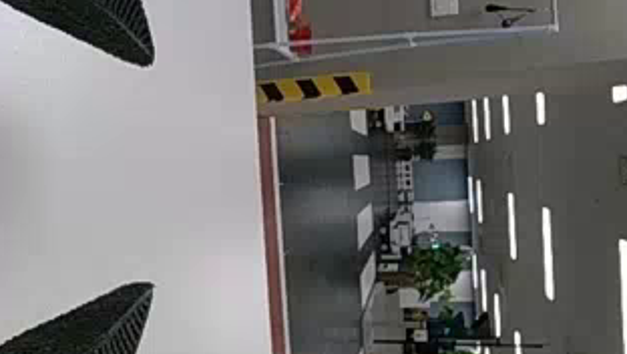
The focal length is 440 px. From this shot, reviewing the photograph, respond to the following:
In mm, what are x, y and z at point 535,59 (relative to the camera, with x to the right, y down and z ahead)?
(984, -521, 1886)

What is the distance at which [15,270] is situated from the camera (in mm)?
256

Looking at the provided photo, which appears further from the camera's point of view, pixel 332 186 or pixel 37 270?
pixel 332 186

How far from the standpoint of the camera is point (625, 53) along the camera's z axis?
1.79 meters

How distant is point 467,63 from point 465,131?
628.4 cm

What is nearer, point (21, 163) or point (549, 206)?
point (21, 163)

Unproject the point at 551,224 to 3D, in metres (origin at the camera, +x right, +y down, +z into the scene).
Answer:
(3.206, 0.636, 5.745)

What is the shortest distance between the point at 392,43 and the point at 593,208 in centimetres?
351.3

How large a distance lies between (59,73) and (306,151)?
3.75 meters

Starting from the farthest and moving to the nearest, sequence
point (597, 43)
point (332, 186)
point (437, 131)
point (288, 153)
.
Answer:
1. point (437, 131)
2. point (332, 186)
3. point (288, 153)
4. point (597, 43)

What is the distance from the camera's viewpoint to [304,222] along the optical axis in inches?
151.86

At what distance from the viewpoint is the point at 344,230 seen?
5759mm

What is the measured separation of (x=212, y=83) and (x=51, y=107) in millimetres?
219

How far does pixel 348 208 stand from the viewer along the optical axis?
6.09m

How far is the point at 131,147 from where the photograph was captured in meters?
0.37

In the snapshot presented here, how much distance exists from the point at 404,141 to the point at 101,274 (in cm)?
810.4

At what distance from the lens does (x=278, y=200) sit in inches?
125.11

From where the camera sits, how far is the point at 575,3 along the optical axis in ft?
6.02

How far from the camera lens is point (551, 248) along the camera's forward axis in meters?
5.78

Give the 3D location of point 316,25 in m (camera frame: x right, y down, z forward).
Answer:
(0.016, -0.744, 2.125)

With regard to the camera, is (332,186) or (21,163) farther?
(332,186)

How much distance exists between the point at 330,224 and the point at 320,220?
0.53 metres

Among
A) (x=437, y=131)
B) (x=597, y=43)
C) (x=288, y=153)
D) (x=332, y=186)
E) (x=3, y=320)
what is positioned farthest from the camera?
(x=437, y=131)
